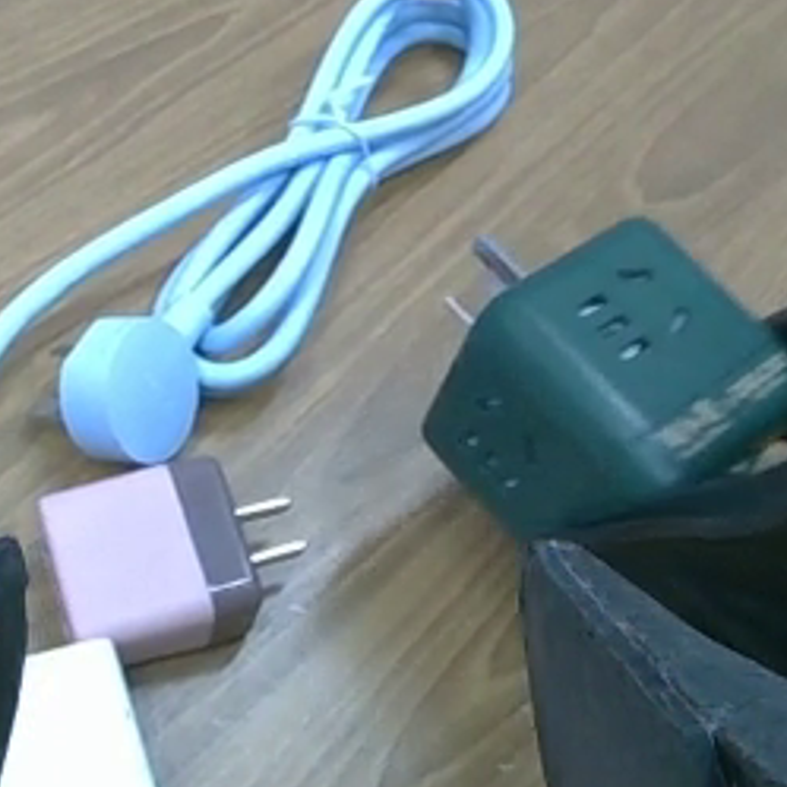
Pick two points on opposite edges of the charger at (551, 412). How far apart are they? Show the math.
True span ~ 7.1 cm
Opposite edges: (471, 493), (699, 265)
Span in the image = sqrt((699 - 471)**2 + (493 - 265)**2) = 322 px
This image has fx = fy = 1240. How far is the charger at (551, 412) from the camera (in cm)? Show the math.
Distance = focal length * true span / span in the image = 1240 * 7.1 / 322 = 27.3 cm
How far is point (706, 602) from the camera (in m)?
0.232
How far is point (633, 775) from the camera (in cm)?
10.3
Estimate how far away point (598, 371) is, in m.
0.250
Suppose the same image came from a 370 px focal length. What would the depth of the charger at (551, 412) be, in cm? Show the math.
Distance = focal length * true span / span in the image = 370 * 7.1 / 322 = 8.2 cm
